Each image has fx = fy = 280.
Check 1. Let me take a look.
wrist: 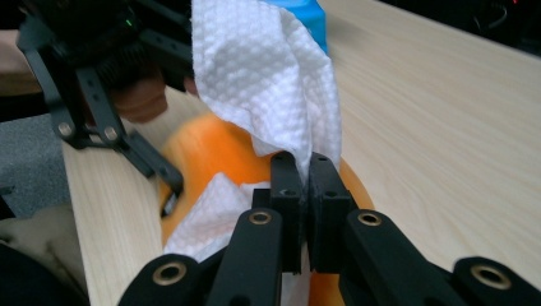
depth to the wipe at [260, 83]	99 mm
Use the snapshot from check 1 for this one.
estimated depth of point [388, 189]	245 mm
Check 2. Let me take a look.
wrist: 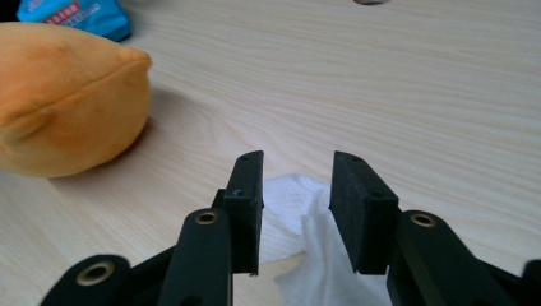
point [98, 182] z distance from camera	228 mm
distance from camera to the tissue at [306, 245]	167 mm
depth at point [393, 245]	70 mm
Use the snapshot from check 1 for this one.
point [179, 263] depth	57 mm
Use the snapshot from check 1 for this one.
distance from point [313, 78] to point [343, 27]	417 mm
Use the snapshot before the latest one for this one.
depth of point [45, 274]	262 mm
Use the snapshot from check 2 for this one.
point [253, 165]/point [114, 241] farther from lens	Point [114, 241]
